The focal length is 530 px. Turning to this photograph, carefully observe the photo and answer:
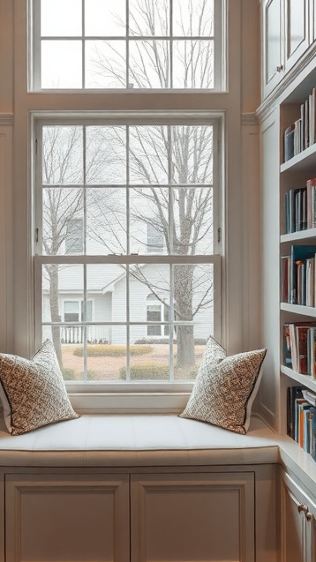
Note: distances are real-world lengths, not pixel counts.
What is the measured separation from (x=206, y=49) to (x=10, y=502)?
2.53 meters

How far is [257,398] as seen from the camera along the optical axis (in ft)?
9.46

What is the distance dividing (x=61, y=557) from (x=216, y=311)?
4.70ft

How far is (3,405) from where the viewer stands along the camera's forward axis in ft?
8.35

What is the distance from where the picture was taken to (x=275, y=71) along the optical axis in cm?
256

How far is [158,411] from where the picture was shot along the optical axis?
9.42 feet

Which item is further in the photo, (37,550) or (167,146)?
(167,146)

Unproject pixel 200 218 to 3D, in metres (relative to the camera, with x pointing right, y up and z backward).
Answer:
(0.24, 0.35, -2.98)

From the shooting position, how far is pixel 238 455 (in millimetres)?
2322

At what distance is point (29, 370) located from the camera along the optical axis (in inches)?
100

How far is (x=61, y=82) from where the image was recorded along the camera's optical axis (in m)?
2.91

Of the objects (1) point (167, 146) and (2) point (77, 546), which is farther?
(1) point (167, 146)

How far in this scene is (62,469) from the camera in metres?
2.26

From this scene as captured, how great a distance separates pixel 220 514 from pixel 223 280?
1.19 m

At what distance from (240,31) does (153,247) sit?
1260 millimetres

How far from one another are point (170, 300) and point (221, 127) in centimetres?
99

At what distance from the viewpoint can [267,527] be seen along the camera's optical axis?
2352 millimetres

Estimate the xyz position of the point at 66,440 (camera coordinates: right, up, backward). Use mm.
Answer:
(-412, -719, -2364)

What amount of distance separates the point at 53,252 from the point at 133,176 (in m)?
0.62

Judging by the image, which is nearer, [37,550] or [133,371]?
[37,550]

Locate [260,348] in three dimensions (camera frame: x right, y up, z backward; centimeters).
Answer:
(55, -36, -287)
